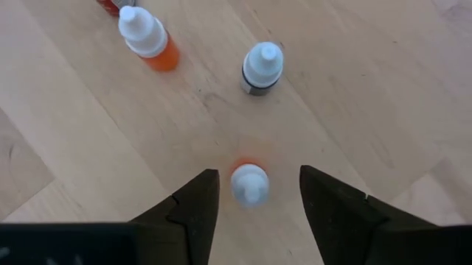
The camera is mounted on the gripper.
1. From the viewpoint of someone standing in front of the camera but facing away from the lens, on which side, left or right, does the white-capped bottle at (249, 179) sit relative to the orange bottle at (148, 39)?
right
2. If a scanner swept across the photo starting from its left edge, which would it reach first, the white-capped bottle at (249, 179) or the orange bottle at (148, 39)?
the orange bottle
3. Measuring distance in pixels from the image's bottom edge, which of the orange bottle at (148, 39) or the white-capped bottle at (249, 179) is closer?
the white-capped bottle
